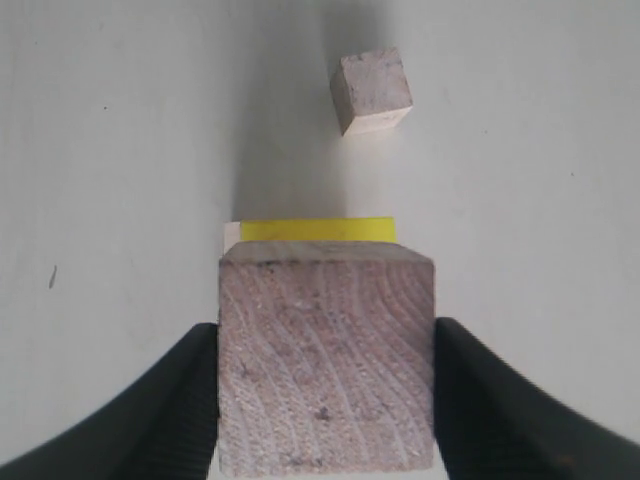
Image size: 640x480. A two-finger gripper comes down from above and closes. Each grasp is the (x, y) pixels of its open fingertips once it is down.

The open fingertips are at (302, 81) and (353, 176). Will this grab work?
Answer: No

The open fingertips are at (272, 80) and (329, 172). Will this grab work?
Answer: No

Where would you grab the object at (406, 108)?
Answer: [[305, 119], [423, 85]]

